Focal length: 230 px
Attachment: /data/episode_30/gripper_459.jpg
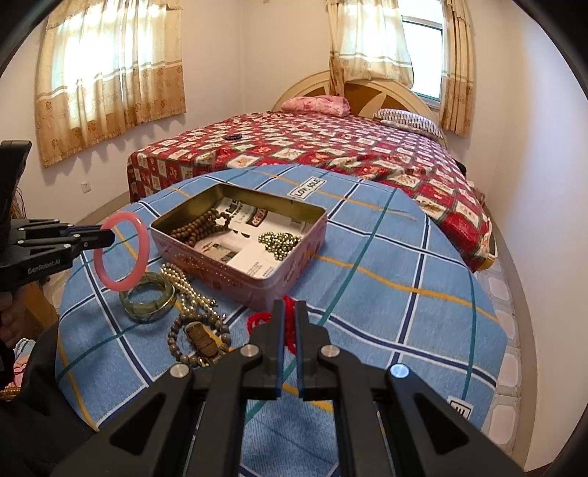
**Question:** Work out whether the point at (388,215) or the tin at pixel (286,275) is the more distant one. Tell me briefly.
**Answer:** The farther one is the point at (388,215).

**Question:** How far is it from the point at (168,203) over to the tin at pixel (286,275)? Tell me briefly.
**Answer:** The distance is about 0.305 m.

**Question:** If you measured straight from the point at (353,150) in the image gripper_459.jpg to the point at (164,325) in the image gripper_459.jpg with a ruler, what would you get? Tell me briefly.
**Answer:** I'd say 0.768 m.

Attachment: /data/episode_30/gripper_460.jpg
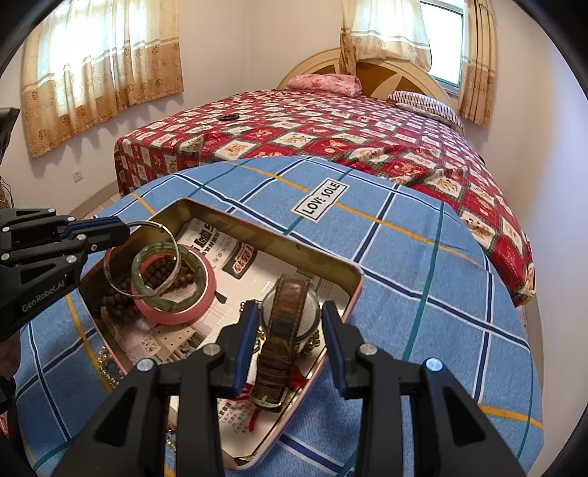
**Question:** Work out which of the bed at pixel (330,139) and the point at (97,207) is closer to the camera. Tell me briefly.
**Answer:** The bed at pixel (330,139) is closer.

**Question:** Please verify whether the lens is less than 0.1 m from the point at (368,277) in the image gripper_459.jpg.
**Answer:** Nope.

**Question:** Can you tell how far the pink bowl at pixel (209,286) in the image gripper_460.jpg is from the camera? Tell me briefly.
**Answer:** That's 0.181 m.

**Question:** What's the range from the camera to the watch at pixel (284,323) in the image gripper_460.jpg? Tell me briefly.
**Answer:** Maybe 0.112 m.

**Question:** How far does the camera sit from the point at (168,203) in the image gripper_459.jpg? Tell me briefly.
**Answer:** Maybe 0.386 m.

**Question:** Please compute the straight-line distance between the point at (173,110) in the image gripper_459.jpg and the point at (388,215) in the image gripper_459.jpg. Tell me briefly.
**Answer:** It's about 2.277 m.

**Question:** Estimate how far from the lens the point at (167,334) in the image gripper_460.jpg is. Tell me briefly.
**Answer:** Its depth is about 0.157 m.

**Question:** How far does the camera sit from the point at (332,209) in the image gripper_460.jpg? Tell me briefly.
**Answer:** I'd estimate 0.266 m.

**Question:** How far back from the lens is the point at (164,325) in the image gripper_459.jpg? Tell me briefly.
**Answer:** Roughly 0.200 m from the viewpoint.

